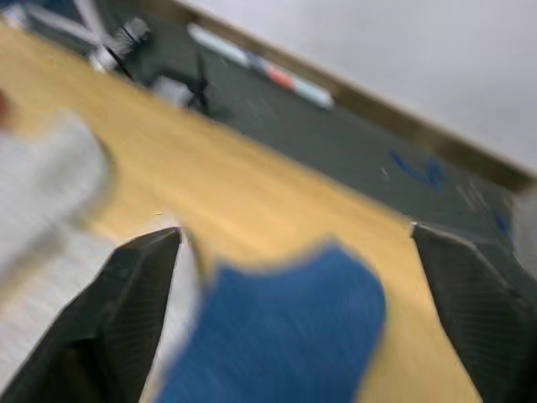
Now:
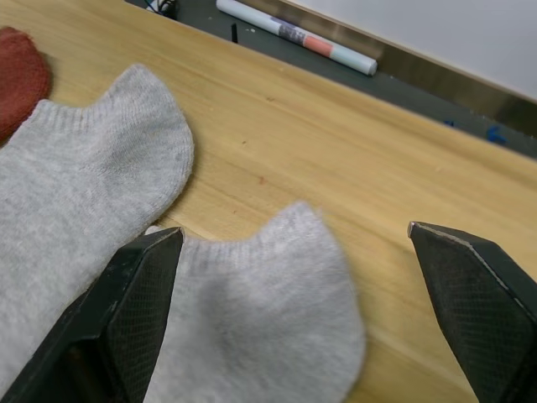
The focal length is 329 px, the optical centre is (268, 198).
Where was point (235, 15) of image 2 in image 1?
[209, 47]
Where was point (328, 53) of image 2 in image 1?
[292, 87]
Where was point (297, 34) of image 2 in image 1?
[264, 69]
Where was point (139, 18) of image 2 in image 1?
[89, 76]
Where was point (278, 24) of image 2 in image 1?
[248, 59]
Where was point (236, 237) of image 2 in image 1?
hidden
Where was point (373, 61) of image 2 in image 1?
[330, 97]
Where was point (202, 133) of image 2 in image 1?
[124, 170]
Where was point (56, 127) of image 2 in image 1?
[12, 160]
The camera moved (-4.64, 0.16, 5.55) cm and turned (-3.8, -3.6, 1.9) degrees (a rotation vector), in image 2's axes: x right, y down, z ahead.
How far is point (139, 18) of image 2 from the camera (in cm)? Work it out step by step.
In image 1: (89, 76)
Lens distortion: small
Corrected for the turn = (89, 76) rotated by (3.8, 3.6, -1.9) degrees = (106, 61)
Shift in y = 61 − 18 = 43 px
Pixels from centre = 61 − 198 = -137 px
Depth = (focal length × move down − pixels from centre × move ahead) ÷ shift = (329 × 0.16 − (-137) × 5.55) ÷ 43 = (52.64 − (-760.35)) ÷ 43 = 812.99 ÷ 43 = 18.9 cm
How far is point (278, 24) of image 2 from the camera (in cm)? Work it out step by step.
In image 1: (248, 59)
Lens distortion: small
Corrected for the turn = (248, 59) rotated by (3.8, 3.6, -1.9) degrees = (263, 33)
Shift in x = 263 − 278 = -15 px
Pixels from centre = 263 − 268 = -5 px
Depth = (focal length × move right − pixels from centre × move ahead) ÷ shift = (329 × (-4.64) − (-5) × 5.55) ÷ (-15) = (-1526.56 − (-27.75)) ÷ (-15) = -1498.81 ÷ (-15) = 99.9 cm
